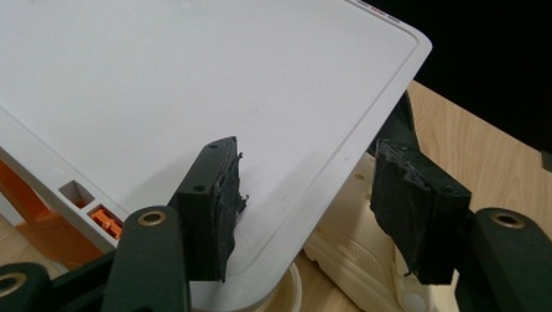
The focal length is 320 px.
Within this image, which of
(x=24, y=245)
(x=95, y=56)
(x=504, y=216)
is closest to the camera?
(x=504, y=216)

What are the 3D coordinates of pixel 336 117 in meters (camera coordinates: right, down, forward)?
(0.028, -0.018, 0.150)

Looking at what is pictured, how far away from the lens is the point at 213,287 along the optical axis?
0.077m

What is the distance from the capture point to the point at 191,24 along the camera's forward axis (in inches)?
6.87

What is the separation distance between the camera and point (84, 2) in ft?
0.537

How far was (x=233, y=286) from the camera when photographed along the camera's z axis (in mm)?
78

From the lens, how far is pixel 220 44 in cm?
16.9

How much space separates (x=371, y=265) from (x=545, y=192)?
0.344 metres

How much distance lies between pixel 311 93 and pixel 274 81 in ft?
0.063

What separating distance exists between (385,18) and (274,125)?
0.505 feet

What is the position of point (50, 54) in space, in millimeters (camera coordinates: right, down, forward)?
(-96, -43, 135)

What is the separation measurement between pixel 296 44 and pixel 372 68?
0.153ft

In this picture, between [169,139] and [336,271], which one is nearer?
[169,139]

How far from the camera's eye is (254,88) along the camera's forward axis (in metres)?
0.152

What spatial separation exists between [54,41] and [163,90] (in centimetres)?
5.4

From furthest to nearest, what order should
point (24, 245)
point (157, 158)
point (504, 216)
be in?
point (24, 245) > point (157, 158) > point (504, 216)

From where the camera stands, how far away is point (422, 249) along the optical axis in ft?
0.252

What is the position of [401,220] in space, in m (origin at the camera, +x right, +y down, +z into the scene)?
(0.035, 0.018, 0.087)

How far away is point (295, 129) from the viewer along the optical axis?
0.139 metres

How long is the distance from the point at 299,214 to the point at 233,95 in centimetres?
6.6

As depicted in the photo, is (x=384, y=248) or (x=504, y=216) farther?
(x=384, y=248)

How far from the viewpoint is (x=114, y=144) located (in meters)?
0.114
